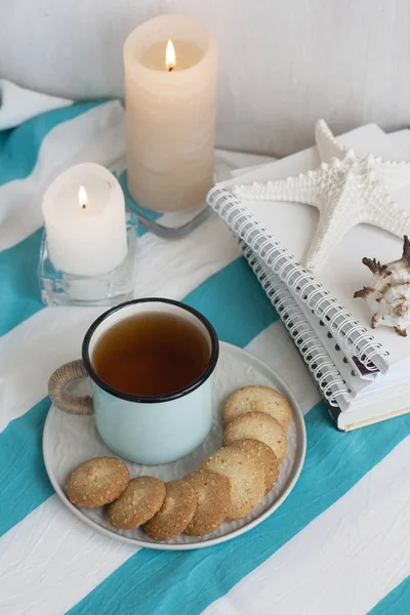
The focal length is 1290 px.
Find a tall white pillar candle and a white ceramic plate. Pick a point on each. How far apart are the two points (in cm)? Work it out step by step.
Tall white pillar candle: pixel (169, 112), depth ≈ 103.2 cm
White ceramic plate: pixel (88, 445), depth ≈ 91.6 cm
Offset across the image ≈ 26.0 cm
Depth offset = 103.2 − 91.6 = 11.6 cm
Distance = √(offset across the image² + depth offset²) = √(26.0² + 11.6²) = 28.5 cm
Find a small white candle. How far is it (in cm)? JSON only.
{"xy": [85, 220], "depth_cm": 97.6}
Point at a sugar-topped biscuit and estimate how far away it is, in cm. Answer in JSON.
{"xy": [238, 479], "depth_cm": 86.7}
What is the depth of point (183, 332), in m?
0.904
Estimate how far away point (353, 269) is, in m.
0.955
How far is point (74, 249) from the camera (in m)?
0.990
